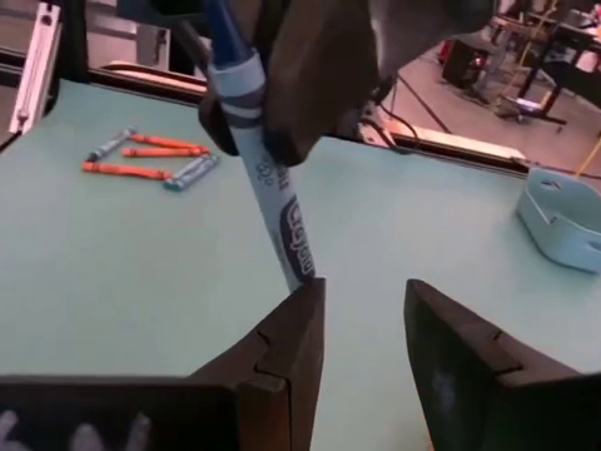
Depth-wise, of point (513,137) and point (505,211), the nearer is point (505,211).
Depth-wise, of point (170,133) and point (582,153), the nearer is point (170,133).
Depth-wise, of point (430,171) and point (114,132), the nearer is point (114,132).
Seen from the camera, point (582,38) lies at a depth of 398 cm.
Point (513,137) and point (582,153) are 73 cm apart.
